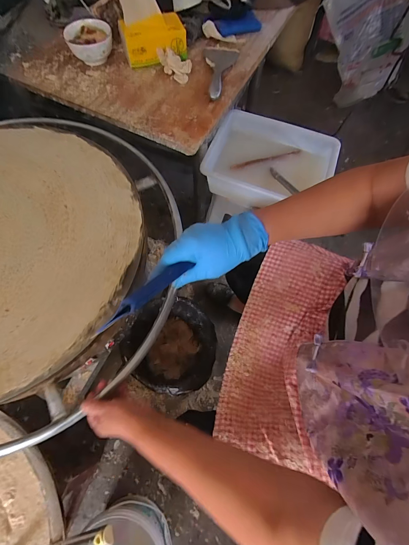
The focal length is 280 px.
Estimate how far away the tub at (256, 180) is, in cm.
84.8
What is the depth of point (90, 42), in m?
0.702
